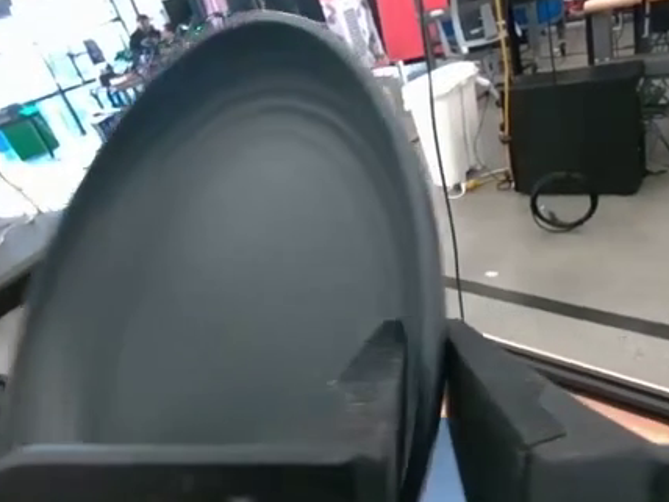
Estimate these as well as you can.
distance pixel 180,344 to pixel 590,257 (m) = 2.045
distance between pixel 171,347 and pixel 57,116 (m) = 5.257
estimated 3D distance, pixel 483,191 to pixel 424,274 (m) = 2.766
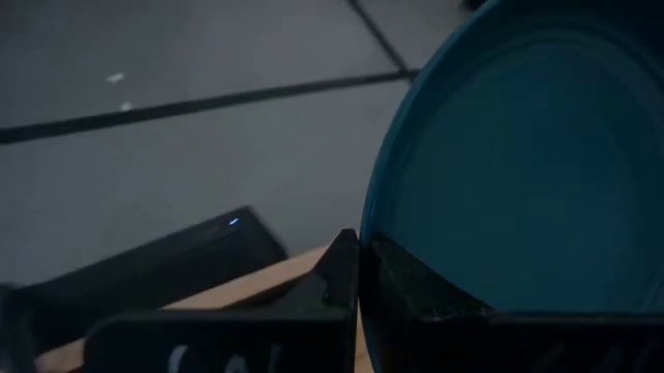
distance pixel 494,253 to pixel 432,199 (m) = 0.038
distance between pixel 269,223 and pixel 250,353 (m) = 1.191
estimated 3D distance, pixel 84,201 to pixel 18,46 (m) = 0.792
